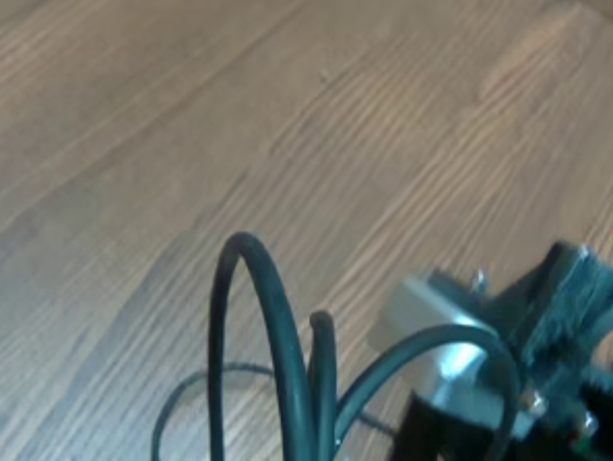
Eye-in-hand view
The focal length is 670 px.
Q1. Range to the point at (106, 36)? Round it.
A1. Around 25 in

Q2. Range to the point at (209, 172)? Round it.
A2. Around 23 in

Q3. Range to the point at (574, 240)? Round it.
A3. Around 25 in

Q4. Range to the point at (67, 91)? Round it.
A4. Around 23 in

Q5. Range to the point at (95, 449)? Round it.
A5. Around 17 in

Q6. Range to the point at (578, 172)? Round it.
A6. Around 27 in

